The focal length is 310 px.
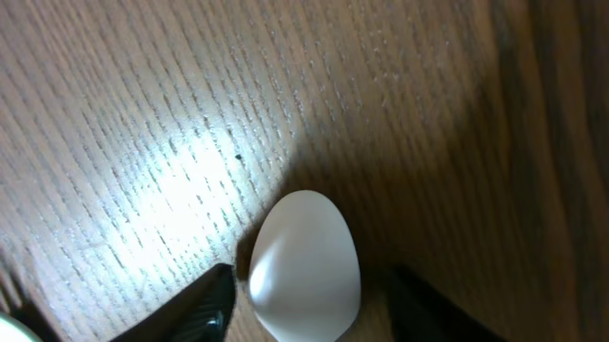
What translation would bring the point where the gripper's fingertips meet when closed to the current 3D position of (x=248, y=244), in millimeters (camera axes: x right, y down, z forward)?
(-18, -10, 3)

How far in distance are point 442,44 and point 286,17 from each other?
0.134 feet

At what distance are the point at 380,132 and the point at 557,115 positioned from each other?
0.046 metres

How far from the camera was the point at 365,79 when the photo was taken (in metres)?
0.082

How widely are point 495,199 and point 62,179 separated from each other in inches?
5.24

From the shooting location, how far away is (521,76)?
79 mm

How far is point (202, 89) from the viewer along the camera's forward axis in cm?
8.7

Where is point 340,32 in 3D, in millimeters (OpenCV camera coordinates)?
(9, -36, 80)

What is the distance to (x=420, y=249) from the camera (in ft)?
0.309

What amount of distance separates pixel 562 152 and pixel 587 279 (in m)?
0.042

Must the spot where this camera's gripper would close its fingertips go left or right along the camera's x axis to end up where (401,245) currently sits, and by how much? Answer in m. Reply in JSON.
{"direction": "right", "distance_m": 0.030}

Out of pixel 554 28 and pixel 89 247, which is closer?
pixel 554 28

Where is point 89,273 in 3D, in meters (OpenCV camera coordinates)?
(-0.076, 0.036, 0.107)

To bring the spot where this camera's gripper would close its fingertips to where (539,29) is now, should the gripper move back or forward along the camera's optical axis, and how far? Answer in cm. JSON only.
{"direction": "back", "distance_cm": 1.9}

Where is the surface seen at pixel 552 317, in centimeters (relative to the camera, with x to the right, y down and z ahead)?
(7.8, 4.6, 9.7)

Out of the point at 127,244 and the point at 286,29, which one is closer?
the point at 286,29

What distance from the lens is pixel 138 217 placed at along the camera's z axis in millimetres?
99

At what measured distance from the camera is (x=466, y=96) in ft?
0.267

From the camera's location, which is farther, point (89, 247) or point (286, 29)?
point (89, 247)

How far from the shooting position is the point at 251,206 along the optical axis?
95 mm

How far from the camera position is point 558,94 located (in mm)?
79

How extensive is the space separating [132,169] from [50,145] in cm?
2.7

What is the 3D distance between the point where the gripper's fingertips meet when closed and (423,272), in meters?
0.038

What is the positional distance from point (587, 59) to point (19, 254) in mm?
183

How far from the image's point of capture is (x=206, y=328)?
2.96 inches
